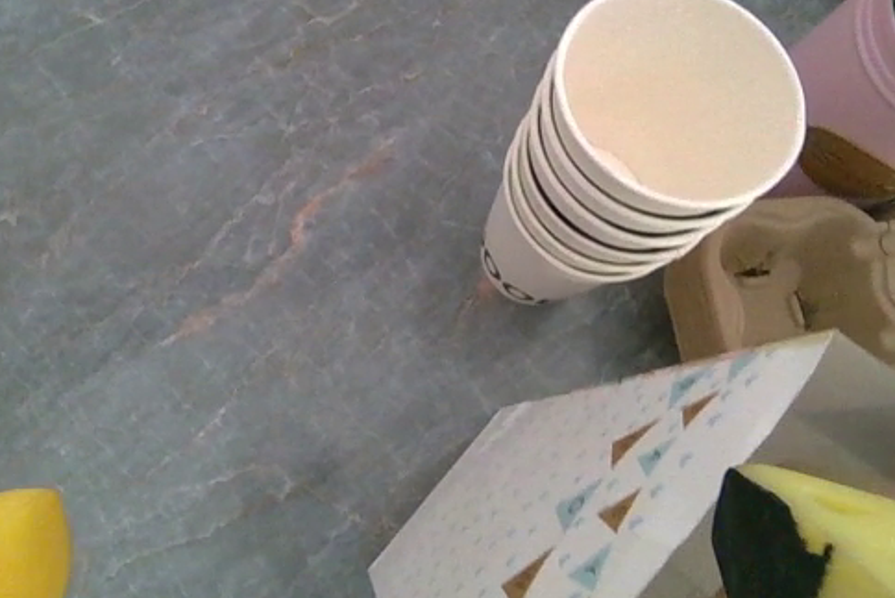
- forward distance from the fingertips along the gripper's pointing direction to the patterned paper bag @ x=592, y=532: 0.05 m
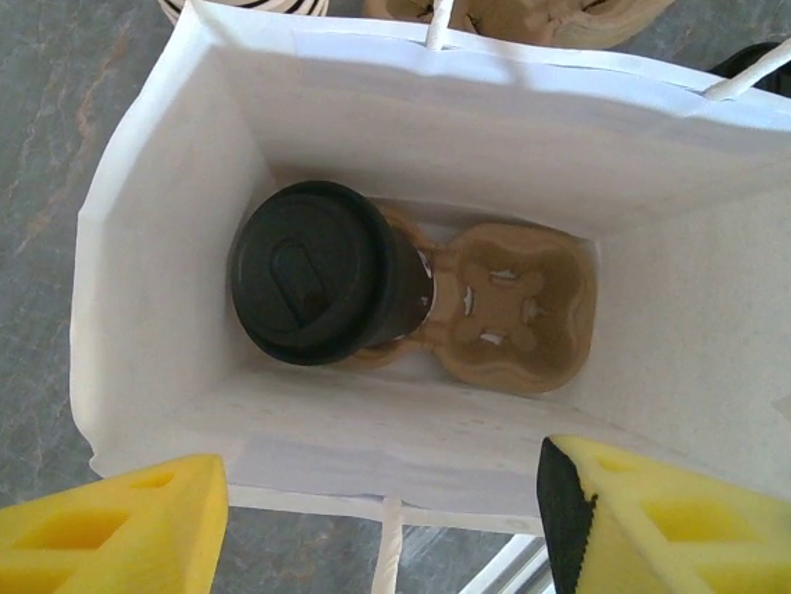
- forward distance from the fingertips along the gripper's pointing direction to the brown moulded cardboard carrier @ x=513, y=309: 0.27 m
